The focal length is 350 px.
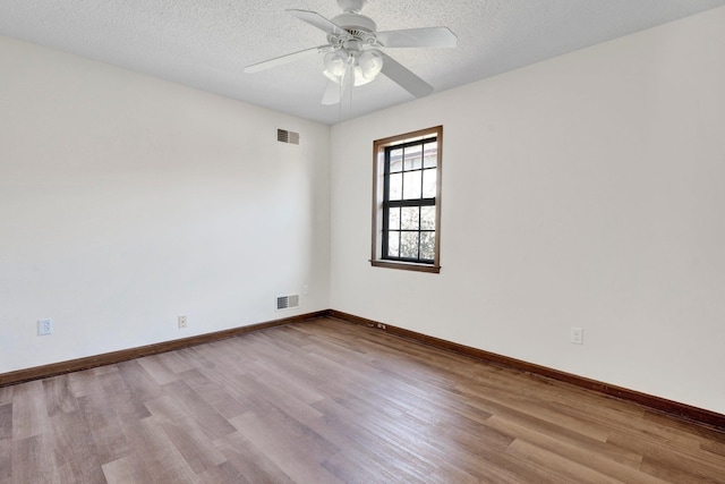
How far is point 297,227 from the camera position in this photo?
4379 millimetres

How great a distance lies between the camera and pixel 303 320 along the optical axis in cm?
445

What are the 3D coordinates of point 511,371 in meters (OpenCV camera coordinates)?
(1.26, 1.09, 2.95)

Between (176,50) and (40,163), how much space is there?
135 cm

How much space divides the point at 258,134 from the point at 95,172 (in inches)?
63.8

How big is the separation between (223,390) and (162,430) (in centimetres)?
53

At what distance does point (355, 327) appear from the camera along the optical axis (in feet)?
14.0

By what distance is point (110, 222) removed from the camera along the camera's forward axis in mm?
2980

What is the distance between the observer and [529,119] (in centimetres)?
290

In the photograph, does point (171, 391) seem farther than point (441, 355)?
No

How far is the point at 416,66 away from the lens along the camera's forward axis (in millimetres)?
2908

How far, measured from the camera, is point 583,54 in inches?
102

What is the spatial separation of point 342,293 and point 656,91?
3590 millimetres

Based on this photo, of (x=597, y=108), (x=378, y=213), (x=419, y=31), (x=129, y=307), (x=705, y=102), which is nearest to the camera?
(x=419, y=31)

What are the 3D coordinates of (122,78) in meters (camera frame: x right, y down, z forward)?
(-2.08, -1.42, 3.03)

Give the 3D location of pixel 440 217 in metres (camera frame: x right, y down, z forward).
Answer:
(0.78, -0.25, 3.49)

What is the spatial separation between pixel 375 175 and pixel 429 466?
3070 millimetres

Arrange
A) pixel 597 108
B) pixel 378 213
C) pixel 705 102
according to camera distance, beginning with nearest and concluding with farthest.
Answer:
1. pixel 705 102
2. pixel 597 108
3. pixel 378 213

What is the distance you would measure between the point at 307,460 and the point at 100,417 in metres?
1.39

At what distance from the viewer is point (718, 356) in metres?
2.14

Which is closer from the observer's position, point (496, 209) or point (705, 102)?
point (705, 102)

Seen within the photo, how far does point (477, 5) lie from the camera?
2.12m

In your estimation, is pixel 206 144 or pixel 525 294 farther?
pixel 206 144
